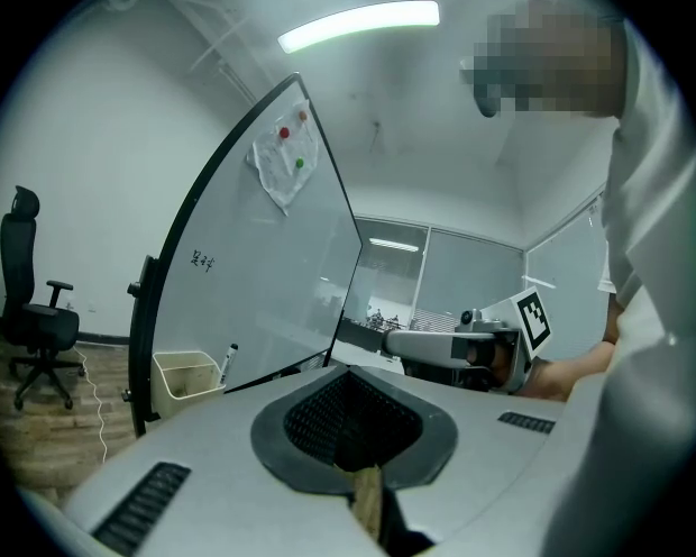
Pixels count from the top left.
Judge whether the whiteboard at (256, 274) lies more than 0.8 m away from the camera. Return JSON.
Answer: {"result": false}
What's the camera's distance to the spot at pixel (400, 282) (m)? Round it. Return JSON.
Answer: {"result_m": 1.9}
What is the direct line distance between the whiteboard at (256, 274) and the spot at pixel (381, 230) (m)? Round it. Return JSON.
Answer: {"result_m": 1.9}
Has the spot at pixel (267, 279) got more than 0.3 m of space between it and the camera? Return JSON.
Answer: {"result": true}
